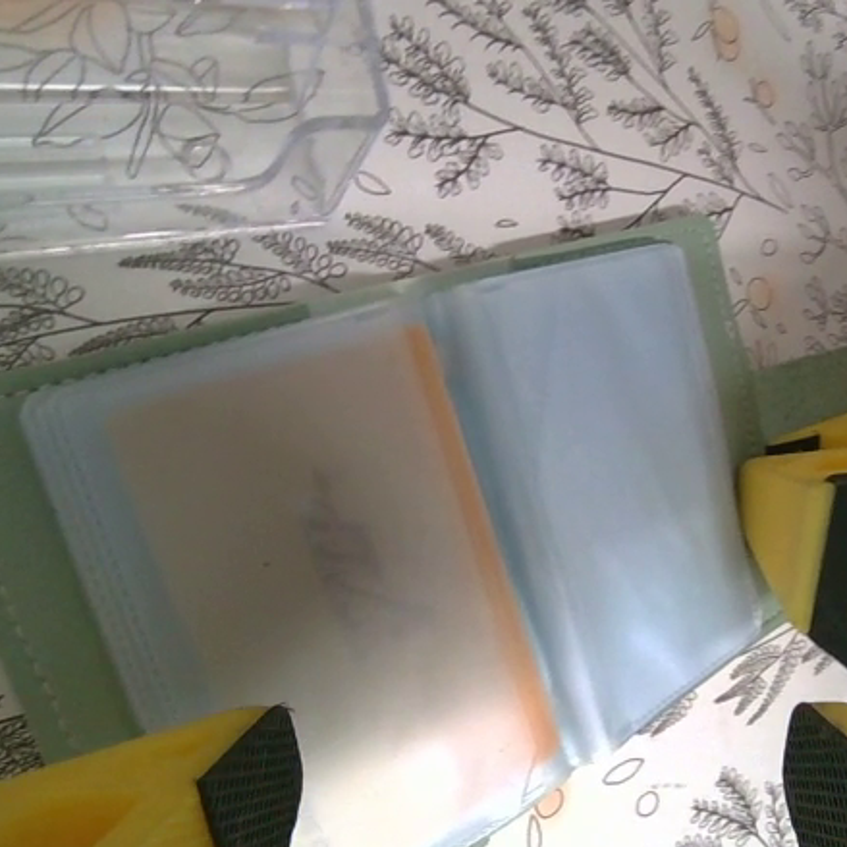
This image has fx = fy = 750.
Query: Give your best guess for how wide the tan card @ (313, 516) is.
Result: 5.3 centimeters.
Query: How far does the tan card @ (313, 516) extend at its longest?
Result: 8.8 centimeters.
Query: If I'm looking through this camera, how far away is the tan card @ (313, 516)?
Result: 12.4 centimeters.
